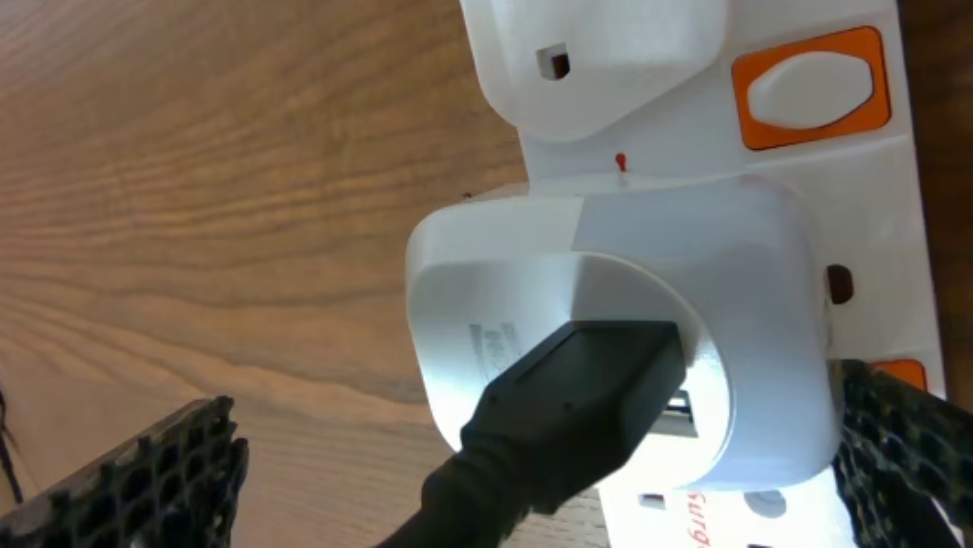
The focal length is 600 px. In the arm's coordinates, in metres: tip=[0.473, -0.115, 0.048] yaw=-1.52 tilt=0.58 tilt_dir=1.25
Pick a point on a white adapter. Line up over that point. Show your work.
White adapter: pixel (658, 310)
Going straight down, the gripper lands at: (635, 309)
Offset right in the picture ≈ 0.023 m
Offset up in the picture ≈ 0.027 m
Picture right, in the arm's axes = (cos(yaw), sin(yaw)) = (cos(-1.52), sin(-1.52)) = (0.051, -0.999)
Picture up, in the arm's axes = (-sin(yaw), cos(yaw)) = (0.999, 0.051)
Move = offset right × picture right + offset up × picture up = 0.023 × (0.051, -0.999) + 0.027 × (0.999, 0.051) = (0.028, -0.022) m
Goal = tip + move = (0.473, -0.115) + (0.028, -0.022) = (0.501, -0.137) m
Distance to move = √(0.028² + (-0.022)²) = 0.036 m
Lined up already (within 0.02 m)? 0.036 ≥ 0.02, so no
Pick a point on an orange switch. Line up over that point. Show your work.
Orange switch: pixel (814, 87)
Going straight down, the gripper lands at: (635, 309)
Offset right in the picture ≈ 0.036 m
Offset up in the picture ≈ 0.054 m
Picture right, in the arm's axes = (cos(yaw), sin(yaw)) = (cos(-1.52), sin(-1.52)) = (0.051, -0.999)
Picture up, in the arm's axes = (-sin(yaw), cos(yaw)) = (0.999, 0.051)
Move = offset right × picture right + offset up × picture up = 0.036 × (0.051, -0.999) + 0.054 × (0.999, 0.051) = (0.056, -0.033) m
Goal = tip + move = (0.473, -0.115) + (0.056, -0.033) = (0.529, -0.148) m
Distance to move = √(0.056² + (-0.033)²) = 0.065 m
Lined up already (within 0.02 m)? 0.065 ≥ 0.02, so no
